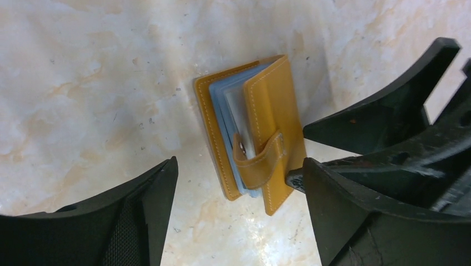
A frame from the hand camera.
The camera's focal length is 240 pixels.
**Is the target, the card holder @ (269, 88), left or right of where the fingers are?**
Right

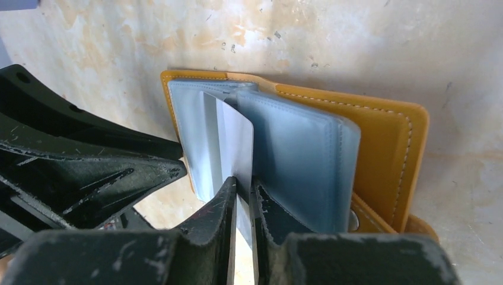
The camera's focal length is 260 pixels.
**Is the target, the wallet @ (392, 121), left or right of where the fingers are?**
Right

